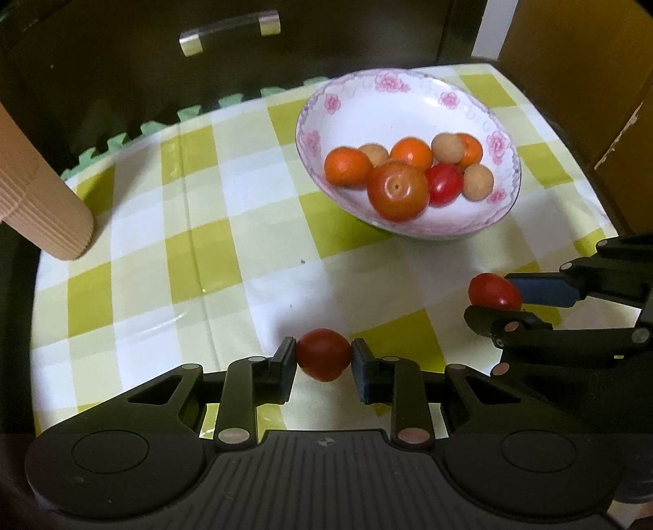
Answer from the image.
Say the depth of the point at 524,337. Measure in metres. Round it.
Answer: Close to 0.10 m.
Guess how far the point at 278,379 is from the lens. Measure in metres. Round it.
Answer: Looks like 0.11 m.
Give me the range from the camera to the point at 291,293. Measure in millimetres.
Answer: 203 mm, roughly.
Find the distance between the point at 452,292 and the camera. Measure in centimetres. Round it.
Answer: That's 20 cm.
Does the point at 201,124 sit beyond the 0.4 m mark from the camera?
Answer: No.
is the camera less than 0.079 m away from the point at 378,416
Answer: No.
